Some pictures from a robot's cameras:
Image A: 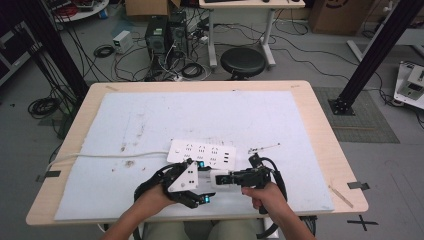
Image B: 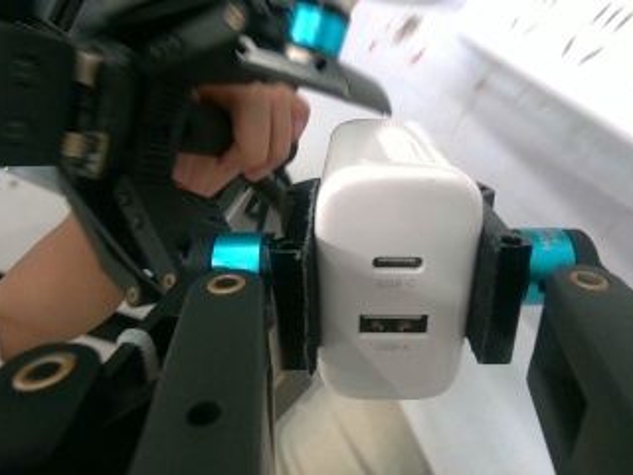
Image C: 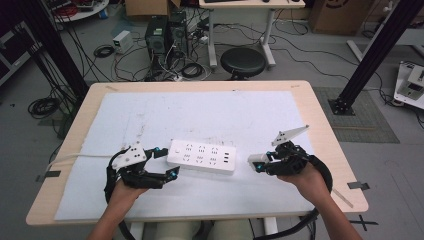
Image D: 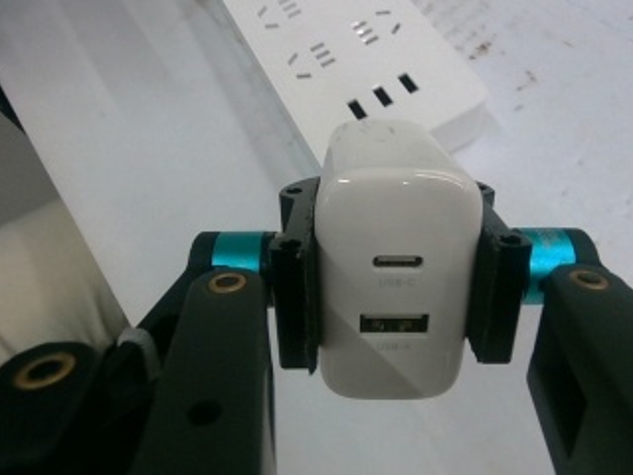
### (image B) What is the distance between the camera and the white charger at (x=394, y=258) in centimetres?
8.9 cm, roughly.

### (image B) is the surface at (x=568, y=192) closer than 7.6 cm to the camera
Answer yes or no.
No.

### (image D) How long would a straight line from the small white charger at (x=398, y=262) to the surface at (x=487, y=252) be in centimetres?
1.8 cm

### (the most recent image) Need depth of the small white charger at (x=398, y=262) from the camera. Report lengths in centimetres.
8.8 cm, roughly.

